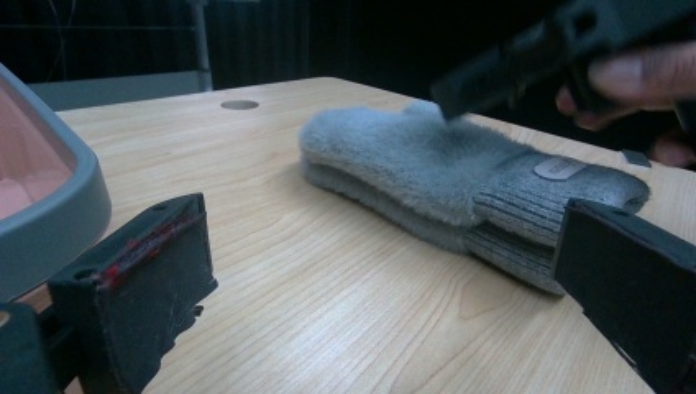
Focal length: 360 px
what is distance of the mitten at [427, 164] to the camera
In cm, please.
21.8 cm.
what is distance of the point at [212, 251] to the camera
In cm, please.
20.6 cm.
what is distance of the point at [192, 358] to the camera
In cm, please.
14.5 cm.
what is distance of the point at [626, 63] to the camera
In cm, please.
15.9 cm.
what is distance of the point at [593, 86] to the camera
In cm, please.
17.0 cm.
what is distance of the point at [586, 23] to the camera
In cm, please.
14.7 cm.
